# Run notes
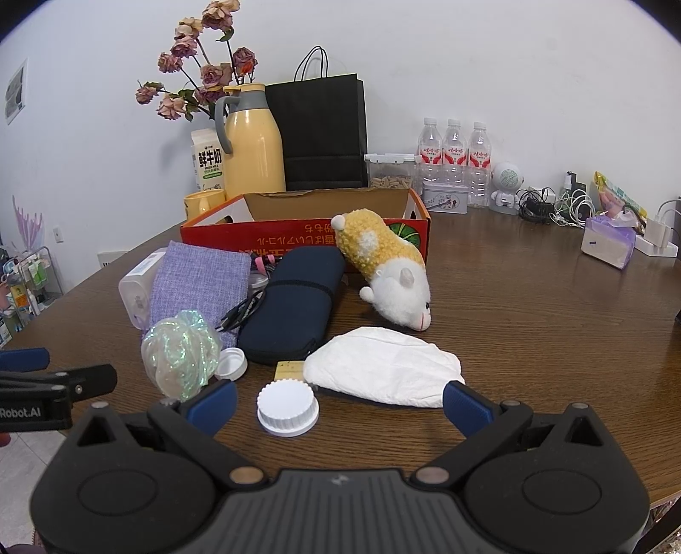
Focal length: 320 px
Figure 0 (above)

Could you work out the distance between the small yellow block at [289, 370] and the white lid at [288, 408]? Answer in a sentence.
They're about 1.6 inches apart.
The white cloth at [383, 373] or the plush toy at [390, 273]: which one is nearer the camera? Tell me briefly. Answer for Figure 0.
The white cloth, by the look of it.
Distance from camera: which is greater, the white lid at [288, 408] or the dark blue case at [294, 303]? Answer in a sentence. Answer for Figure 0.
The dark blue case sits farther back.
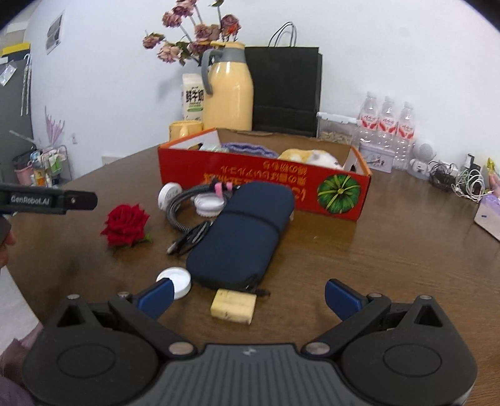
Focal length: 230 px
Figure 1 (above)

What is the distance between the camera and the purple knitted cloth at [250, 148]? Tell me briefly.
15.4 inches or so.
